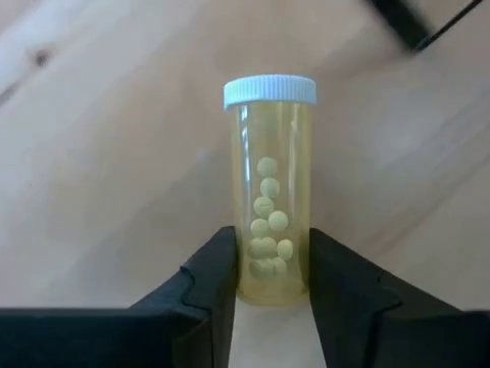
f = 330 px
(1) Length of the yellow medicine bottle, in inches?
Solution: 2.6
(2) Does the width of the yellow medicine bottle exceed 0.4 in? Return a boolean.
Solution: True
